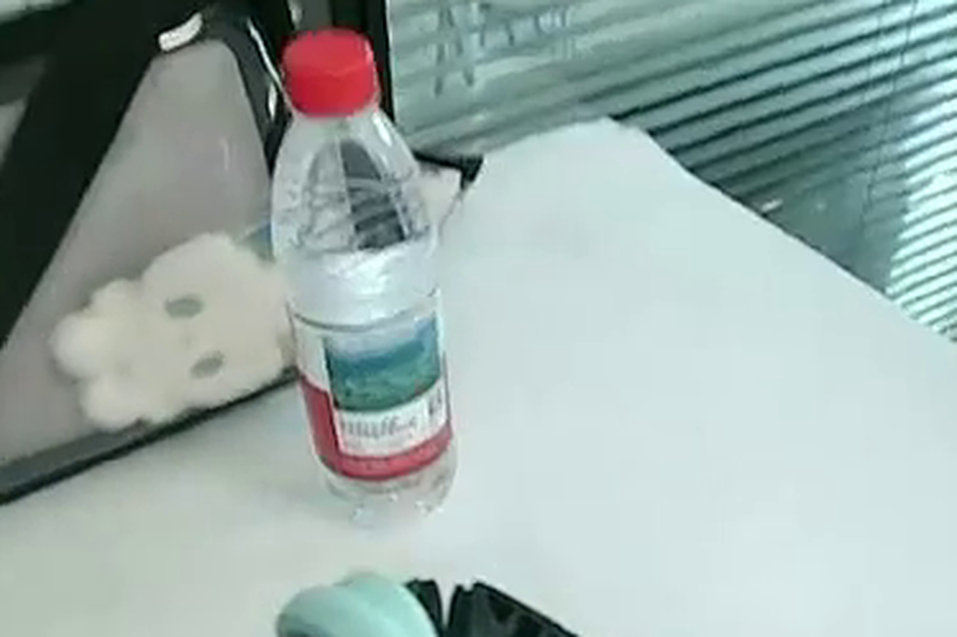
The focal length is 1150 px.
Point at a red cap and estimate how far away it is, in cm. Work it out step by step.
Pixel: (331, 70)
Edge pixels: (282, 72), (377, 72)
Span in pixels = 377 - 282 = 95 px
Real span ~ 3.2 cm
Distance from the camera = focal length * real span / span in pixels = 1150 * 3.2 / 95 = 38.7 cm
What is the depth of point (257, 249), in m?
0.54
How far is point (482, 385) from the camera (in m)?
0.61
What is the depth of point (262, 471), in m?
0.56
